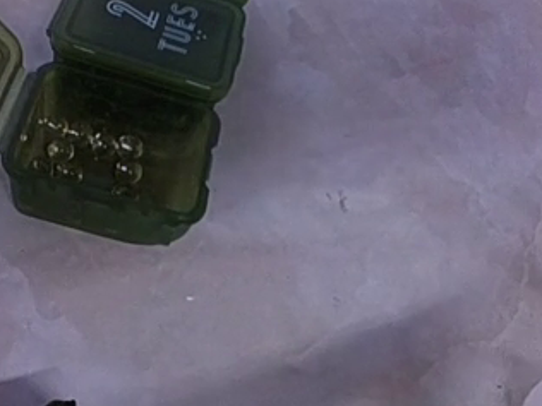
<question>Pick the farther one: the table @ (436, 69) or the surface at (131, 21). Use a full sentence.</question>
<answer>Between the table @ (436, 69) and the surface at (131, 21), the object deeper in the scene is the table @ (436, 69).</answer>
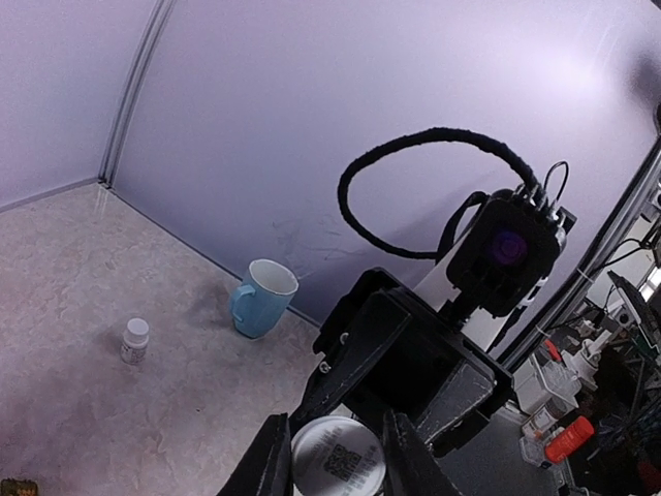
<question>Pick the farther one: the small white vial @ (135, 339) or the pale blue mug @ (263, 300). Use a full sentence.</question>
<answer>Between the small white vial @ (135, 339) and the pale blue mug @ (263, 300), the object deeper in the scene is the pale blue mug.</answer>
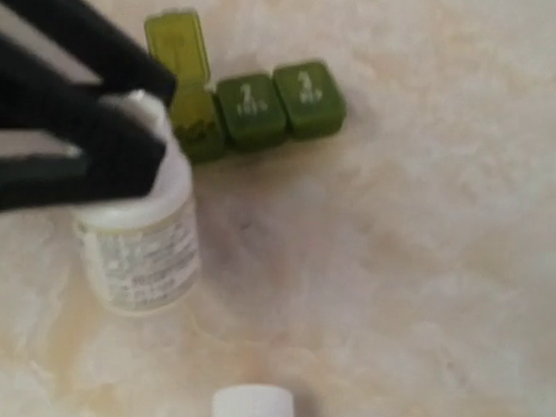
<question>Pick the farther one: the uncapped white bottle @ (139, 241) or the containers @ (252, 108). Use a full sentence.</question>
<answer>Between the uncapped white bottle @ (139, 241) and the containers @ (252, 108), the object deeper in the scene is the containers.</answer>
